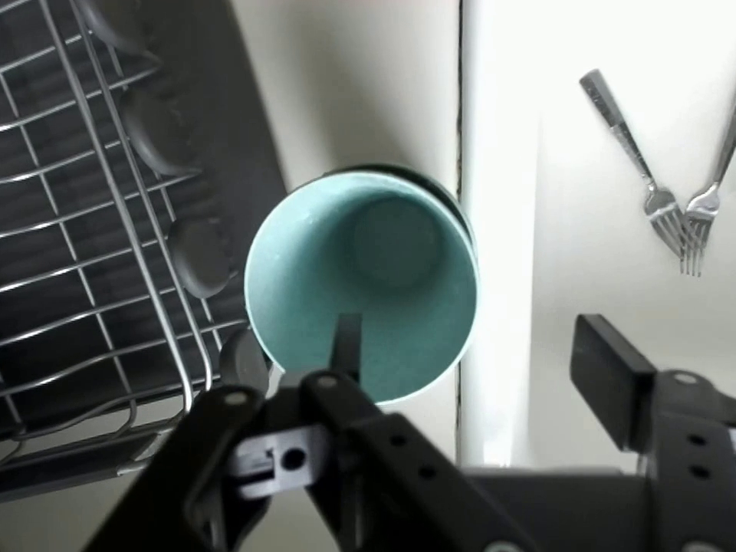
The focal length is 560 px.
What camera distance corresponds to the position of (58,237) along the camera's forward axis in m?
0.36

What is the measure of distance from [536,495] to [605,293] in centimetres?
48.3

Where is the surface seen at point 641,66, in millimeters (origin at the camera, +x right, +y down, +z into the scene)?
(236, -182, 489)

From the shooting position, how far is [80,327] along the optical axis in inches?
14.35

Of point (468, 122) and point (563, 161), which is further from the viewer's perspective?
point (563, 161)

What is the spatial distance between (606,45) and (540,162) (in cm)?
11.1

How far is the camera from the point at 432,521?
0.07 metres

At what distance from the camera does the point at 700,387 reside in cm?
12.0

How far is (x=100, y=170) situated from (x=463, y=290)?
237mm

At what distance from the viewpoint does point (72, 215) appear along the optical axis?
0.35m

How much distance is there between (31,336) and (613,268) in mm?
480

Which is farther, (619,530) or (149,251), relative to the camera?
(149,251)

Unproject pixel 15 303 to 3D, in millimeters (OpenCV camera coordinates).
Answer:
(-231, 18, 368)

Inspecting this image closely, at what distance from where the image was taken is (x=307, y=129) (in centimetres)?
36.4

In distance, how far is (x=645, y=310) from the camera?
0.53m

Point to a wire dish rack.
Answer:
(49, 192)

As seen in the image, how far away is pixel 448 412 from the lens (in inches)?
15.50

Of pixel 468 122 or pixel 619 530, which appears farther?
pixel 468 122
